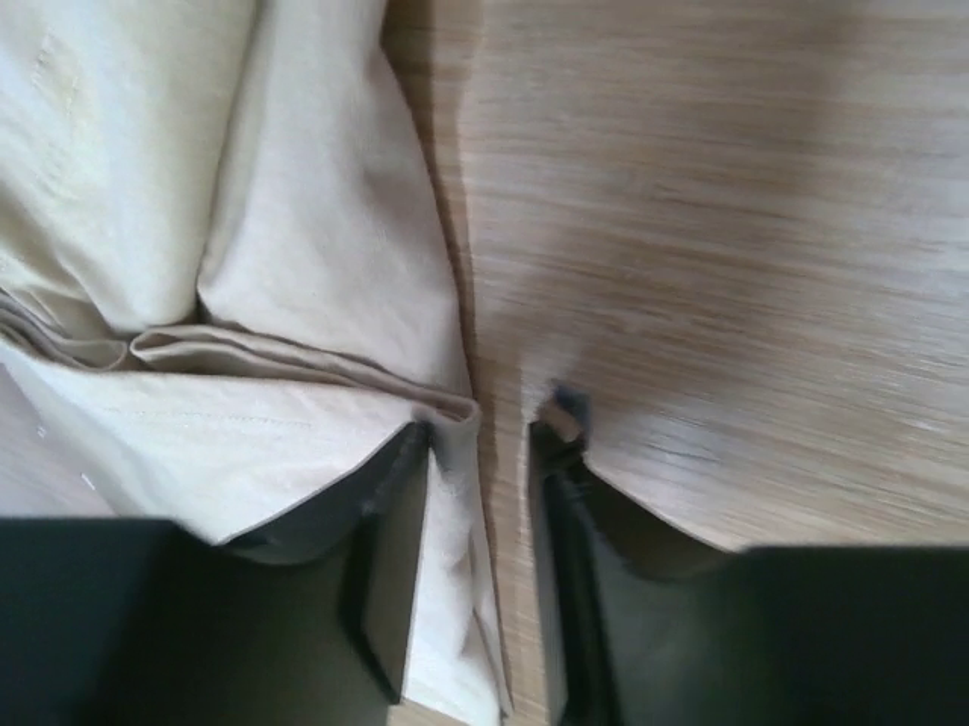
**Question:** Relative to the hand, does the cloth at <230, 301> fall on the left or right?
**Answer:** Left, that's it.

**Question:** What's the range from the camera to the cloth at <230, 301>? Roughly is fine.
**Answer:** Estimated at 15 centimeters.

